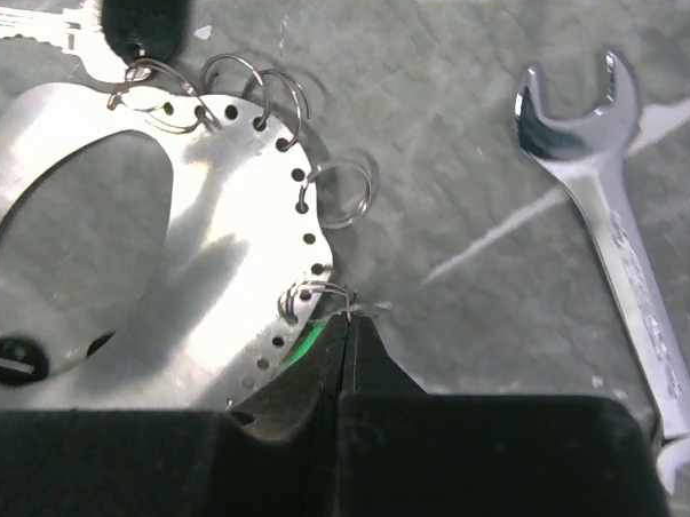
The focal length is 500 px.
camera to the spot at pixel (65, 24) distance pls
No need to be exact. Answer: approximately 15 centimeters
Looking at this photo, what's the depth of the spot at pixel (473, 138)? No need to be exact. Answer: approximately 15 centimeters
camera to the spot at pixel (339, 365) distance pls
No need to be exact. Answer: approximately 10 centimeters
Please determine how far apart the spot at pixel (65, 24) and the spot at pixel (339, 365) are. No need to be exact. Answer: approximately 13 centimeters
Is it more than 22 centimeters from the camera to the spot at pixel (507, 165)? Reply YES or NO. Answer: NO
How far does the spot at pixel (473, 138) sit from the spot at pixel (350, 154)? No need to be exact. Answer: approximately 4 centimeters
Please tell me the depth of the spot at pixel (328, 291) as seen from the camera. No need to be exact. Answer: approximately 17 centimeters
